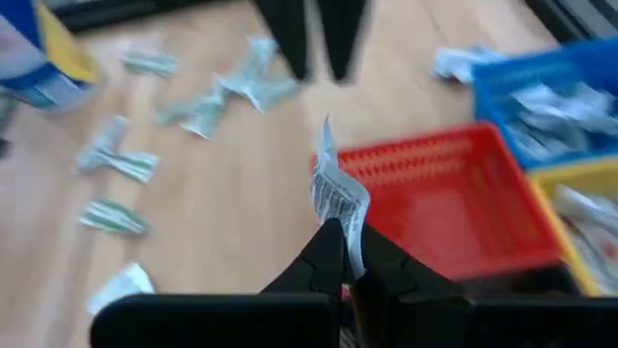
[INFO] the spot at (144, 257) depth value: 30.2 centimetres
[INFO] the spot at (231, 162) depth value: 34.2 centimetres
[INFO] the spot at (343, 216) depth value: 10.2 centimetres
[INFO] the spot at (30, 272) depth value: 31.3 centimetres
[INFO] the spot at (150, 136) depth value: 38.0 centimetres
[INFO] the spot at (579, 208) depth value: 23.4 centimetres
